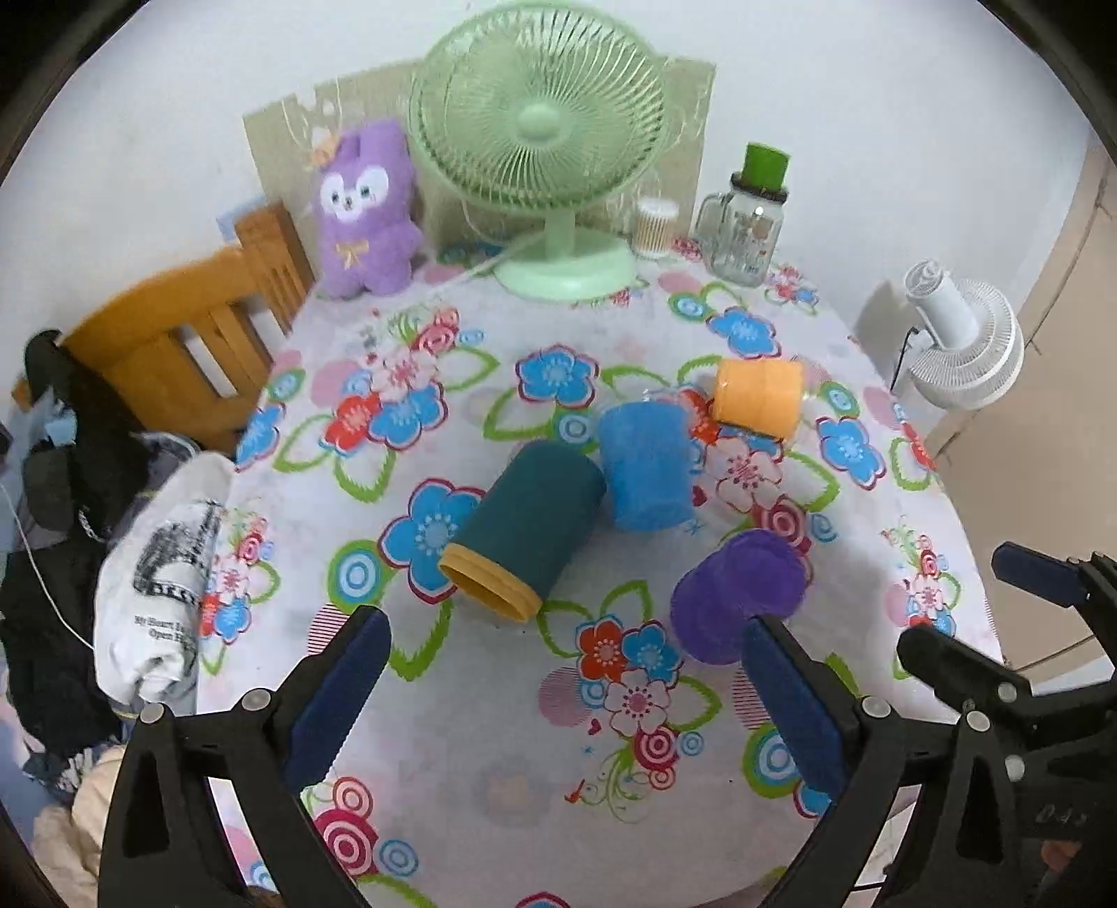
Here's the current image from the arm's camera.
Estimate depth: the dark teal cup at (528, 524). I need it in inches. 9.6
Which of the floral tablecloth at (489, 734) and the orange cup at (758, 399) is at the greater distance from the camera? orange cup
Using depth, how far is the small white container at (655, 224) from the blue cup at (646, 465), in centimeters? 37.5
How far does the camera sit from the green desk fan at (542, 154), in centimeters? 26.7
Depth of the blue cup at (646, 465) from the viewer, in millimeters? 263
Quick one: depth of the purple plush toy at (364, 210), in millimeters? 372
